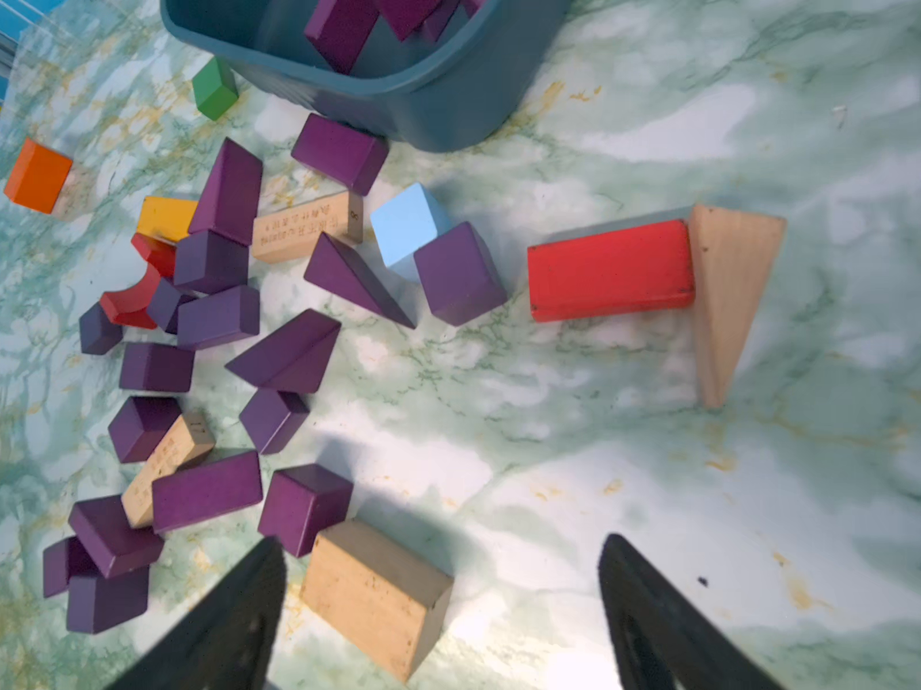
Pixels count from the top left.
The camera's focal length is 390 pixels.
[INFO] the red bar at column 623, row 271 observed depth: 152 millimetres
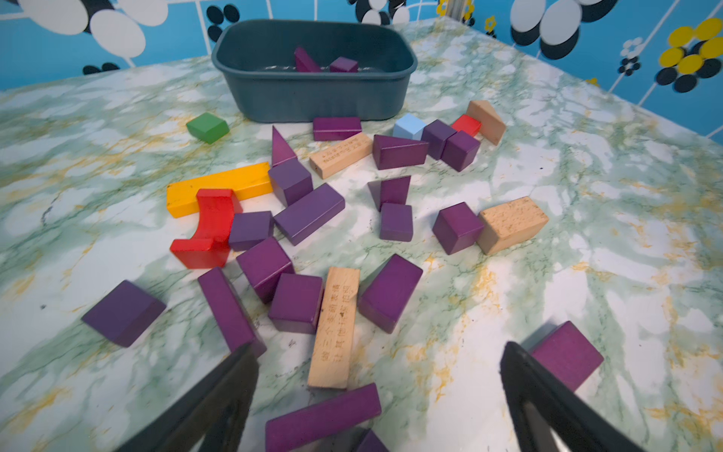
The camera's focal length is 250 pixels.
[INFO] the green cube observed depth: 290 millimetres
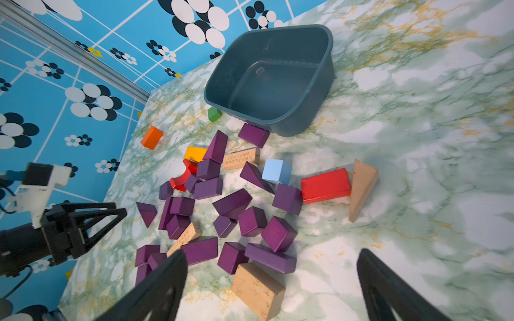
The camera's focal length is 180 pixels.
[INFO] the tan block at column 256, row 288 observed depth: 209 millimetres
